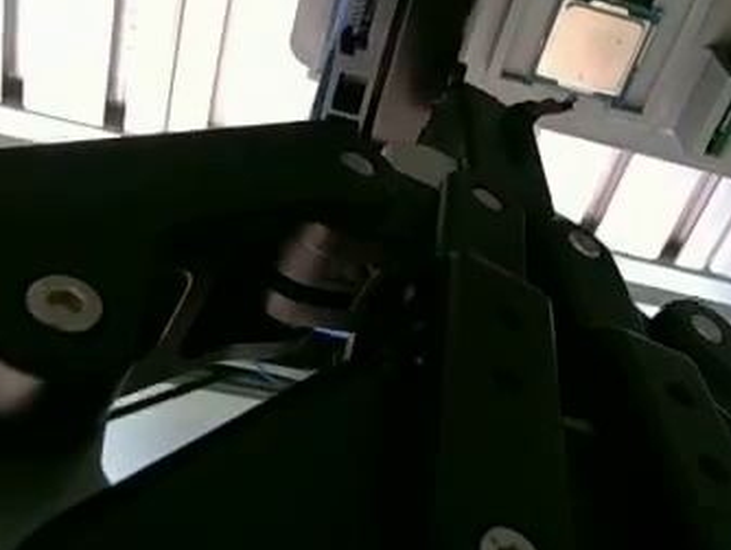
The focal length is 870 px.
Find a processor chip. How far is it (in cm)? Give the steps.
Pixel: (596, 42)
Edges: (550, 30), (633, 63)
Apparent size = √((633 - 550)² + (63 - 30)²) = 89 px
Physical size ≈ 3.2 cm
Depth = focal length · physical size / apparent size = 870 · 3.2 / 89 = 31.3 cm
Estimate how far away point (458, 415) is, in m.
0.075
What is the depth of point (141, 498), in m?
0.065
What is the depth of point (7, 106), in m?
0.342
